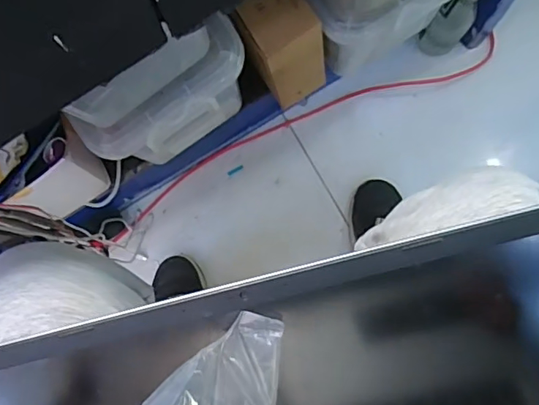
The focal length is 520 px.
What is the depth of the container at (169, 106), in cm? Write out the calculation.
Edges: (85, 146), (243, 45)
Real span ≈ 23.2 cm
Span in the image = sqrt((243 - 85)^2 + (146 - 45)^2) = 188 px
Depth = focal length * real span / span in the image = 520 * 23.2 / 188 = 64.2 cm
